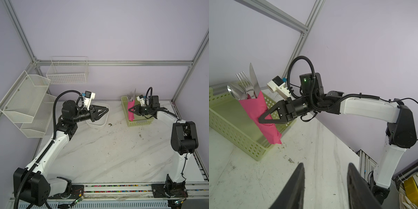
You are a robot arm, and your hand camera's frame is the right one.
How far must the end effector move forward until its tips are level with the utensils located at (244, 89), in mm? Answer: Approximately 280 mm.
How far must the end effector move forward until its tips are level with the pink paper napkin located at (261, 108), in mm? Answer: Approximately 258 mm.
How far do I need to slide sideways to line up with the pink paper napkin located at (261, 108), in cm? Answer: Roughly 19.8 cm left.
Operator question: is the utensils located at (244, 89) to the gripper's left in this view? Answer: yes
